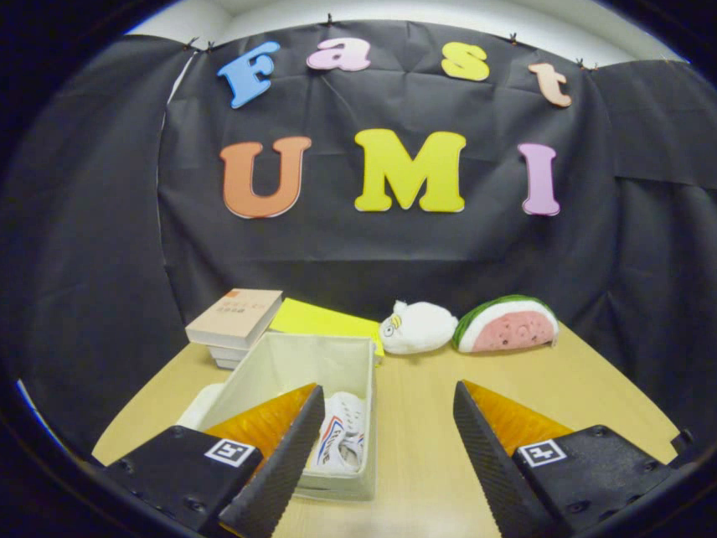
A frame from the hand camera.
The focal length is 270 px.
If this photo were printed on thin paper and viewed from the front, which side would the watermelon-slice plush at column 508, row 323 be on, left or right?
right

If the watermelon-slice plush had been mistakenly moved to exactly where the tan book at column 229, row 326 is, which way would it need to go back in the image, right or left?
right

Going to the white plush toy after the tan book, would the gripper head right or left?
right

